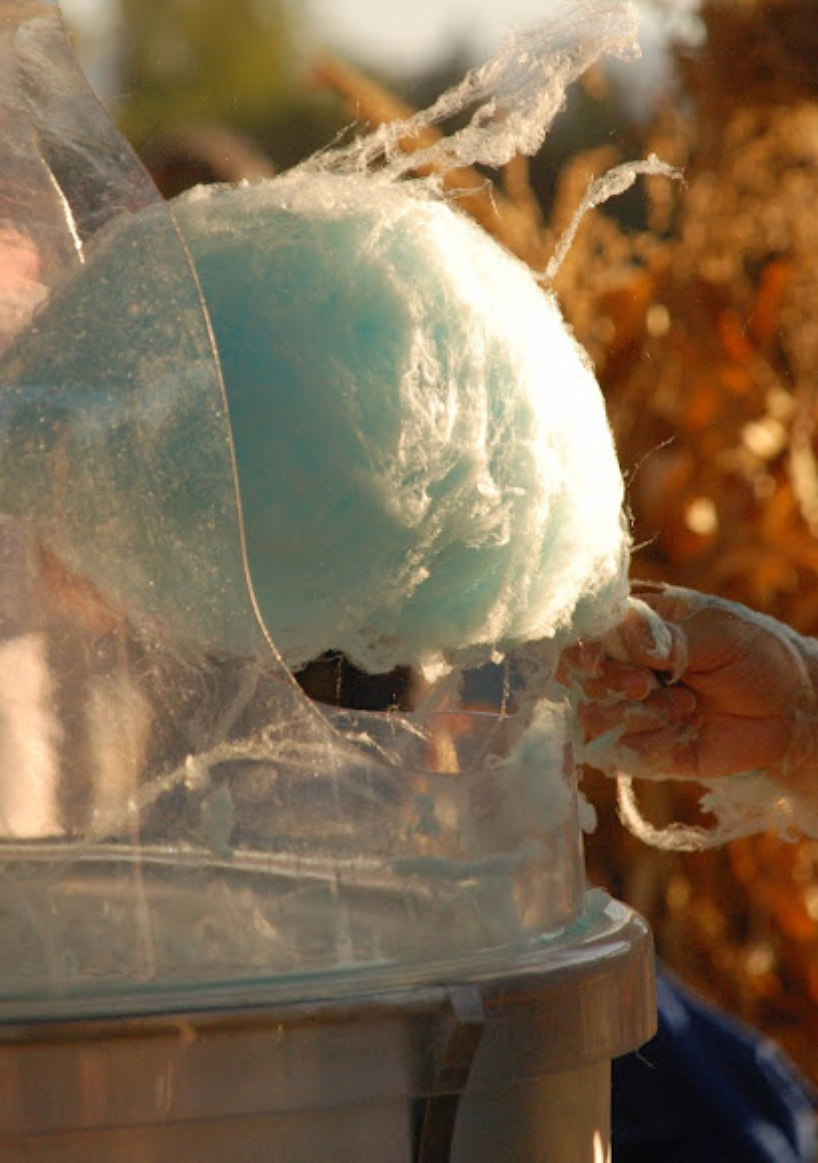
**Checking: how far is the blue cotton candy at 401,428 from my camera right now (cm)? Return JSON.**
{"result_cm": 101.5}

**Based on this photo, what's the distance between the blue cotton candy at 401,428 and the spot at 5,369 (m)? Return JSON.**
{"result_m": 0.179}

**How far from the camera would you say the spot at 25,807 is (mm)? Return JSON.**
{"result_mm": 980}

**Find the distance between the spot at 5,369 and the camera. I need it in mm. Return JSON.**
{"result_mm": 988}

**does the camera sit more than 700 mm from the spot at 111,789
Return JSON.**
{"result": true}

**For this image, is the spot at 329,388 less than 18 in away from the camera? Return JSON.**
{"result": false}

